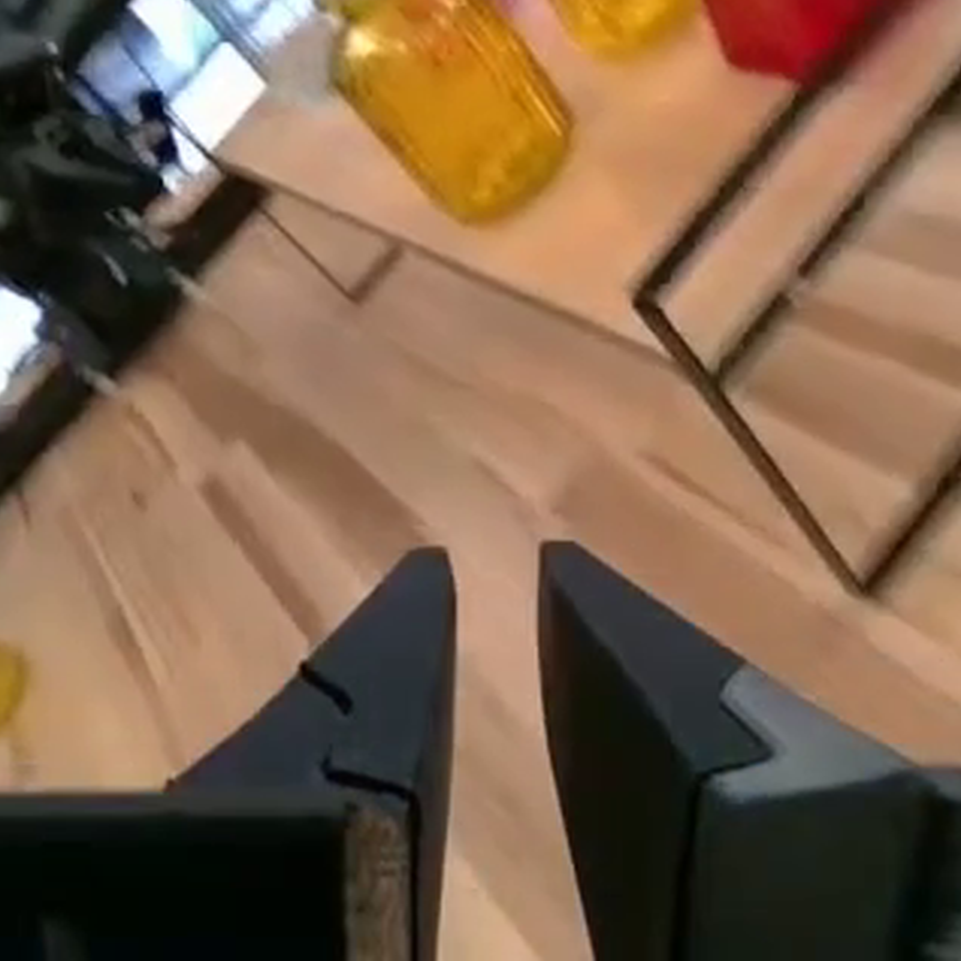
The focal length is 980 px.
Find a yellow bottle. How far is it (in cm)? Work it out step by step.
Position in the image: (445, 83)
Opposite edges: (372, 129), (502, 16)
Span in pixels = √((502 − 372)² + (129 − 16)²) = 172 px
True span ≈ 5.7 cm
Distance from the camera = focal length × true span ÷ span in pixels = 980 × 5.7 ÷ 172 = 32.5 cm
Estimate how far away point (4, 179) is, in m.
0.592
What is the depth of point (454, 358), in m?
0.571
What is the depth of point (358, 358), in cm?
63.1
